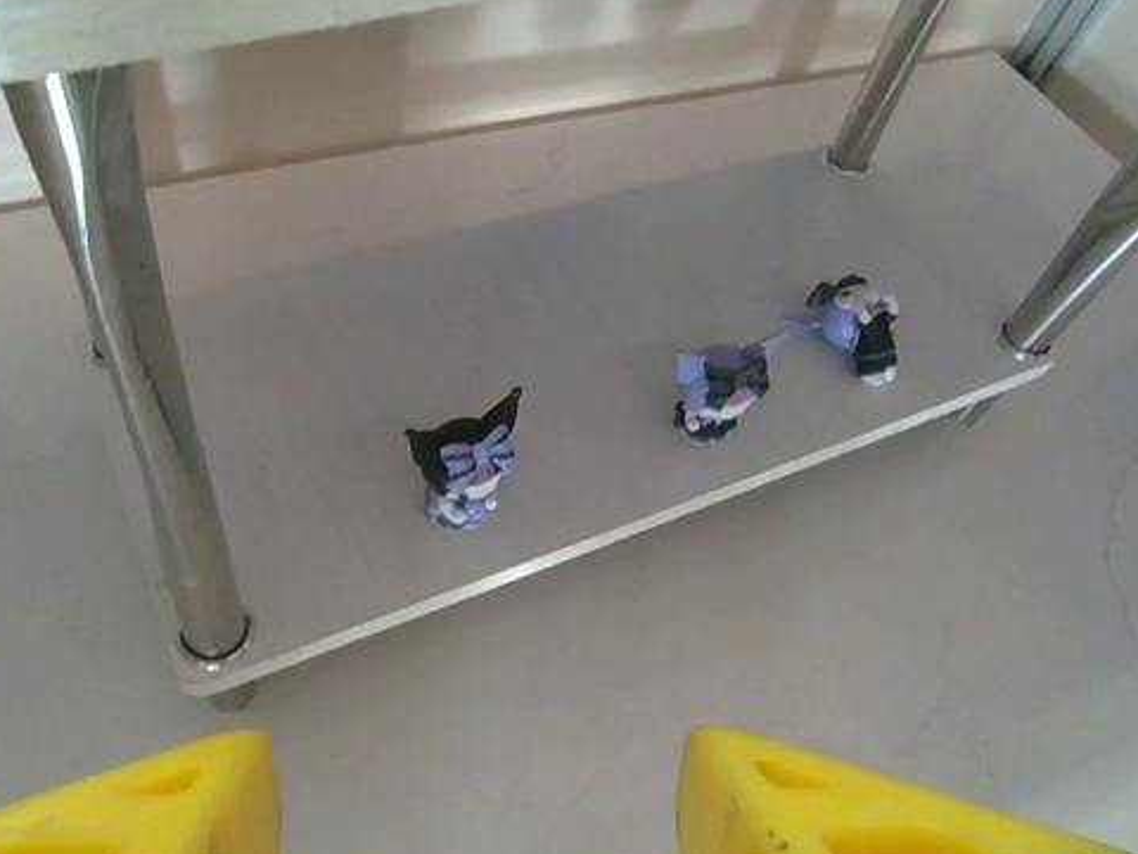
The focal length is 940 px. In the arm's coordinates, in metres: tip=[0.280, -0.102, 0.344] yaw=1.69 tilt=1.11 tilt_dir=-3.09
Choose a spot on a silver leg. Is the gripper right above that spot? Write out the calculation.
Silver leg: at (143, 361)
Spot straight below the gripper: below the picture
Gap right in the picture ≈ -0.070 m
Gap up in the picture ≈ 0.119 m
Picture right, in the arm's axes = (cos(yaw), sin(yaw)) = (cos(1.69), sin(1.69)) = (-0.119, 0.993)
Picture up, in the arm's axes = (-sin(yaw), cos(yaw)) = (-0.993, -0.119)
Move = gap right × picture right + gap up × picture up = -0.070 × (-0.119, 0.993) + 0.119 × (-0.993, -0.119) = (-0.110, -0.084) m
Target = tip + move = (0.280, -0.102) + (-0.110, -0.084) = (0.170, -0.186) m
Distance to move = √((-0.110)² + (-0.084)²) = 0.138 m
Lined up (within 0.02 m)? 0.138 ≥ 0.02, so no
